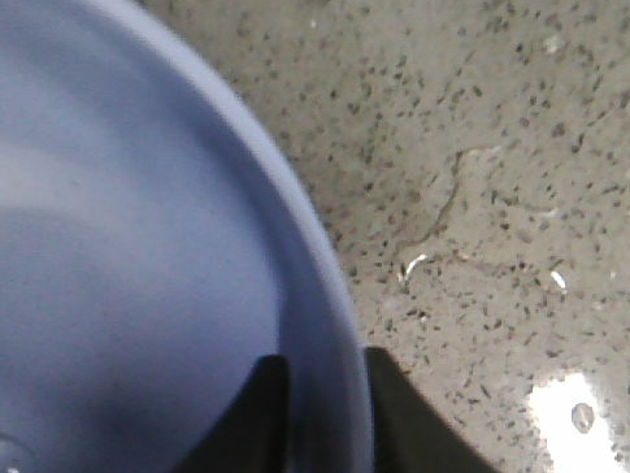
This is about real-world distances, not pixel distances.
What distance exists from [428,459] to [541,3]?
0.127 metres

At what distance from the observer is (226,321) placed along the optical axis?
146mm

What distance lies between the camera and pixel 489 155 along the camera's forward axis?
16.3cm

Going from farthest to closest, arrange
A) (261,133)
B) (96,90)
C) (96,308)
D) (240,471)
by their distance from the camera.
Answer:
(96,308)
(96,90)
(261,133)
(240,471)

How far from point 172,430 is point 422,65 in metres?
0.109

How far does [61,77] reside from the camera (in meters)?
0.130

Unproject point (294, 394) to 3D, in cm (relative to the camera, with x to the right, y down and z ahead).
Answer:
(-0.4, 3.0, 12.1)

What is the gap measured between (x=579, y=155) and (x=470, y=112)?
3.0cm

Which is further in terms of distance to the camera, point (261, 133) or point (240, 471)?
point (261, 133)

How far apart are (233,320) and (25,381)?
5.3 cm

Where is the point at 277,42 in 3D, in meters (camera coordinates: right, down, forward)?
(-0.010, -0.049, 0.161)

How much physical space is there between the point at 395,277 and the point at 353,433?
0.073 m

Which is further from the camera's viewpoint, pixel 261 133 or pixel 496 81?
pixel 496 81

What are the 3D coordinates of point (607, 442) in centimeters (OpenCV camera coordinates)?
(7.7, 5.4, 16.7)

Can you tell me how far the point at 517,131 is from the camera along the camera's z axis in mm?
163

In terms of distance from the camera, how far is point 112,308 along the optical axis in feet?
0.495

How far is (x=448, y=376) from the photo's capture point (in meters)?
0.166

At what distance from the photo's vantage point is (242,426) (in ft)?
0.288

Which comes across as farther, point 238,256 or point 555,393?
point 555,393

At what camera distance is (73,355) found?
0.500 ft

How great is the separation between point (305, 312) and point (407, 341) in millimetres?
55

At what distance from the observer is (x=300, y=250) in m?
0.115

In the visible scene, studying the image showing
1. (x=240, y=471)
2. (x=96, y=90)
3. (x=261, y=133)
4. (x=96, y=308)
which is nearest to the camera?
(x=240, y=471)
